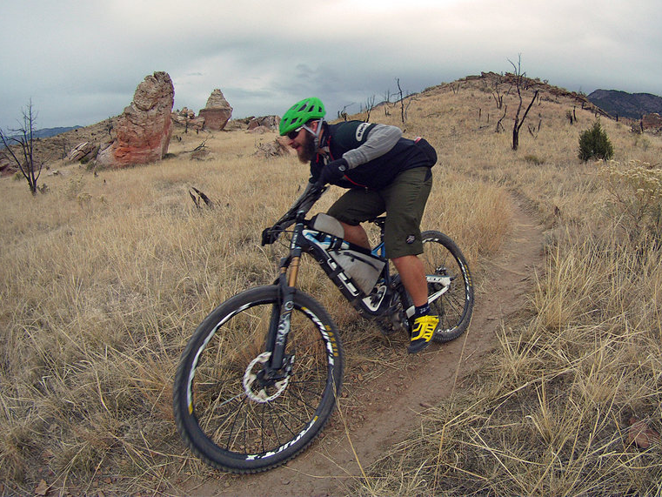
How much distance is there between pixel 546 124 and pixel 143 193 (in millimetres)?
24785

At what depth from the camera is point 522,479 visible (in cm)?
182

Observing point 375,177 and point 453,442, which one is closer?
point 453,442

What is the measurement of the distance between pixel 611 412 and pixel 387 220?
1772mm

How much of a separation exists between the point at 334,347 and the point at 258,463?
0.78 meters

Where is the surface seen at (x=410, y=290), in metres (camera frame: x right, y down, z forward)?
(0.62, 0.33, 3.08)

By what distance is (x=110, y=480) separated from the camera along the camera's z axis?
228 cm

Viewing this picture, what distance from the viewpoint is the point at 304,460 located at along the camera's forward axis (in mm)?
2372

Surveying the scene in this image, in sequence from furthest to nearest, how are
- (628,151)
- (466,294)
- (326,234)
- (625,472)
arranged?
(628,151) → (466,294) → (326,234) → (625,472)

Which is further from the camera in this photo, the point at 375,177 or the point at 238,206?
the point at 238,206

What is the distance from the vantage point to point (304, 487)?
7.16ft

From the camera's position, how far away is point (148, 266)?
4783mm

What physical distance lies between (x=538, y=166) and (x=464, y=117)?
672 inches

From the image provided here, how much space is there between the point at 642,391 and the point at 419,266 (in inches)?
59.6

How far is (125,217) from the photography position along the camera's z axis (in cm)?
782

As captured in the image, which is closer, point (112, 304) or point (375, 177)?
point (375, 177)

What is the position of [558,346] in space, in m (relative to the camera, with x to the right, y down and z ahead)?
(1.57, 0.68, 2.69)

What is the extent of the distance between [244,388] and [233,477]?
50cm

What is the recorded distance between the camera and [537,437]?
6.83 ft

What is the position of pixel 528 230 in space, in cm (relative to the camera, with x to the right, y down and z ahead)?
(329, -30, 649)

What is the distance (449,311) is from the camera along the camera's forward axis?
3981 millimetres

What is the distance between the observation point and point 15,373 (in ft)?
10.3

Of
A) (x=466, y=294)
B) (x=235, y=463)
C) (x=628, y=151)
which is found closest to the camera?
(x=235, y=463)
